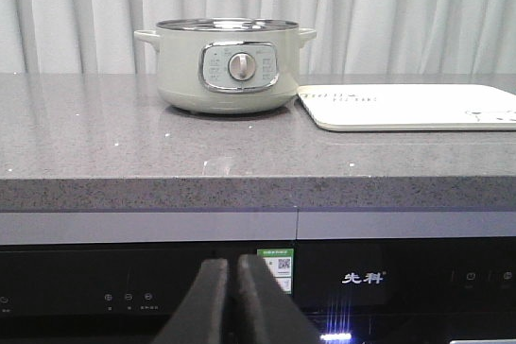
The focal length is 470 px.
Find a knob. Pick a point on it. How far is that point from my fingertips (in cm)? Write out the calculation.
Where the fingertips would meet: pixel (229, 287), depth ≈ 12.0 cm
Knob: pixel (241, 65), depth ≈ 67.7 cm
Forward = object depth − fingertip depth = 67.7 − 12.0 = 55.7 cm
Right of the fingertips ≈ 1.8 cm
Down from the fingertips ≈ -18.2 cm
Total distance = √(forward² + right² + down²) = √(55.7² + 1.8² + (-18.2)²) = 58.6 cm
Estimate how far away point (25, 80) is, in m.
1.02
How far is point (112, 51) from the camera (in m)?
1.09
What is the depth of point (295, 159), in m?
0.57
